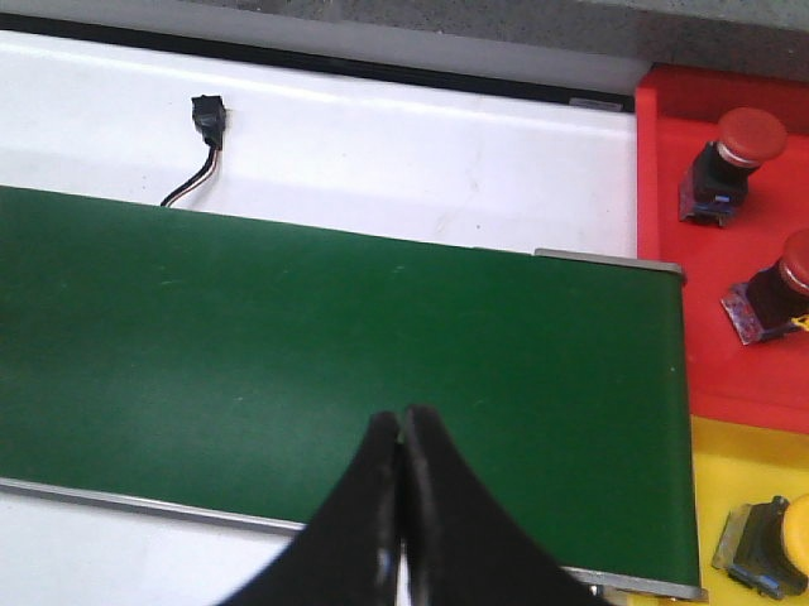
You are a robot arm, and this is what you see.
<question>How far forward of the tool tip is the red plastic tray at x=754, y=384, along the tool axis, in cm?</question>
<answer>22.6cm.</answer>
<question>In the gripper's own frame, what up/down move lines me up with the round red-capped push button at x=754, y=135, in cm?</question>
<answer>Up: 2.8cm.</answer>
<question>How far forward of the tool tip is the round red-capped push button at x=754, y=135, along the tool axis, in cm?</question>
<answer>26.5cm.</answer>
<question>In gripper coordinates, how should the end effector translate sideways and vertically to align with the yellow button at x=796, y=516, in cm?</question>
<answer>Right: 16.3cm and down: 11.2cm.</answer>
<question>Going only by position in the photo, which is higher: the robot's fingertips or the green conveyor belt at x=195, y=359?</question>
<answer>The green conveyor belt at x=195, y=359.</answer>
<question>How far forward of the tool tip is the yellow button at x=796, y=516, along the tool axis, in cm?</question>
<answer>11.7cm.</answer>
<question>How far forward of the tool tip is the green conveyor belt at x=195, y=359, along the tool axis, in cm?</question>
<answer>17.0cm.</answer>
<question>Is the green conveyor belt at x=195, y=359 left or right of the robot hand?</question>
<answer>Left.</answer>
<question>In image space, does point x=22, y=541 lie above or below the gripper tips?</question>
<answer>Below.</answer>
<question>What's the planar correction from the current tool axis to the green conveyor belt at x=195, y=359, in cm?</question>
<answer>Left: 10.3cm and down: 6.6cm.</answer>
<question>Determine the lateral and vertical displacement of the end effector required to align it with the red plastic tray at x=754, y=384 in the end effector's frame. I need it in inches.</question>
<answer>Right: 7.9in and down: 4.3in.</answer>
